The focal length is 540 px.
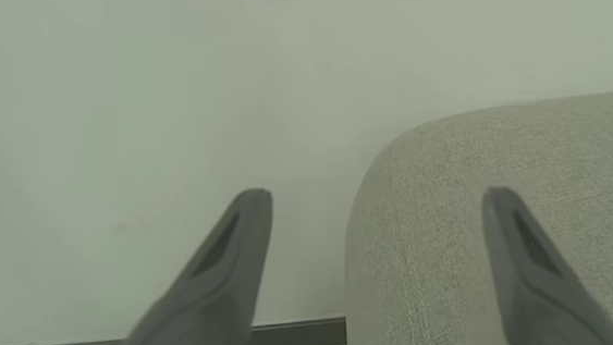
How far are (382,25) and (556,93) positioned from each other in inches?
6.86

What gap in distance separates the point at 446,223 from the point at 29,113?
1.340ft

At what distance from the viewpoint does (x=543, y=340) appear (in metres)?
0.072

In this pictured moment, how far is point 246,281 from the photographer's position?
0.095 meters

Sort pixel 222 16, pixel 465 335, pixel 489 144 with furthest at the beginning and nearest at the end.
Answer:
pixel 222 16, pixel 489 144, pixel 465 335

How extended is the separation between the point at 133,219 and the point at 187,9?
0.740 ft

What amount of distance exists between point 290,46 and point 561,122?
23.8cm

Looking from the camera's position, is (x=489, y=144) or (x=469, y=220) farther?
(x=489, y=144)

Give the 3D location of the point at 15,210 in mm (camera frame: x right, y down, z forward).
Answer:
(-284, 38, 576)

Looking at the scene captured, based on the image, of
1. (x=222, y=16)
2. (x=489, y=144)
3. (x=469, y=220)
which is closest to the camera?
(x=469, y=220)

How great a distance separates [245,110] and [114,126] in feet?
0.398

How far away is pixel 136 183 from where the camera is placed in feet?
1.808

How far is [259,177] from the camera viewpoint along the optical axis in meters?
0.538

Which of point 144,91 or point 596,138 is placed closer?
point 596,138

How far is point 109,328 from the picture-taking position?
649 millimetres

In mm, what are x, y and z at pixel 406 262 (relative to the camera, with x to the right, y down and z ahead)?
(55, 49, 286)

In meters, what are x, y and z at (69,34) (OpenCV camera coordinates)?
(-0.195, -0.116, 0.484)

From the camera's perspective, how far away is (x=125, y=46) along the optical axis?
1.590 feet

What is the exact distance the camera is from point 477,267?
0.248m

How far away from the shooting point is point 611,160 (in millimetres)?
283

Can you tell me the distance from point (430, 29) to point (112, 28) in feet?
0.877

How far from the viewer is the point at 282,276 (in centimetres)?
59.8

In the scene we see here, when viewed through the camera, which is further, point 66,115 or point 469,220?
point 66,115
